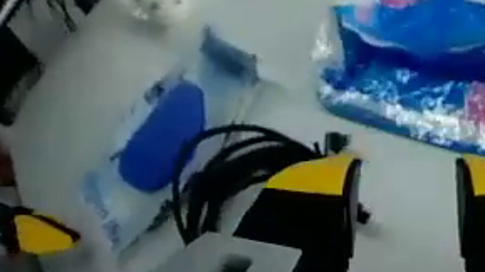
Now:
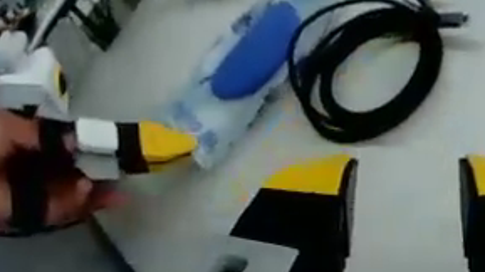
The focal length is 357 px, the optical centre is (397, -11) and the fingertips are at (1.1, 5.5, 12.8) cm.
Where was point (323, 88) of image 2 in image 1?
[207, 222]
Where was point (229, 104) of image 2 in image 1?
[134, 194]
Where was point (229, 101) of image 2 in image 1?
[135, 190]
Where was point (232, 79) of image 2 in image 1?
[136, 168]
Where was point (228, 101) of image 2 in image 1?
[135, 190]
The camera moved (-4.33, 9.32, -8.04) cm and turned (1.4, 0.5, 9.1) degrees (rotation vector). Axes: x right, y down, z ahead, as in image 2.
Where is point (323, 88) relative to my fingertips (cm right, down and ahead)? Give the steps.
In image 1: (207, 222)
Lens distortion: too large to triangulate
Estimated depth ≈ 22.9 cm
Right of the camera ≈ -5.0 cm
Down from the camera ≈ 6.6 cm
From the fingertips = (right, down, depth) - fingertips = (-5.0, 6.6, 22.9) - (1.1, 5.5, 12.8) = (-6.1, 1.1, 10.1) cm
Between the fingers? no
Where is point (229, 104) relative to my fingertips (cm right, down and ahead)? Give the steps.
In image 1: (134, 194)
Lens distortion: too large to triangulate
Estimated depth ≈ 26.1 cm
Right of the camera ≈ -14.0 cm
Down from the camera ≈ 9.6 cm
From the fingertips = (right, down, depth) - fingertips = (-14.0, 9.6, 26.1) - (1.1, 5.5, 12.8) = (-15.1, 4.1, 13.3) cm
Between the fingers? no
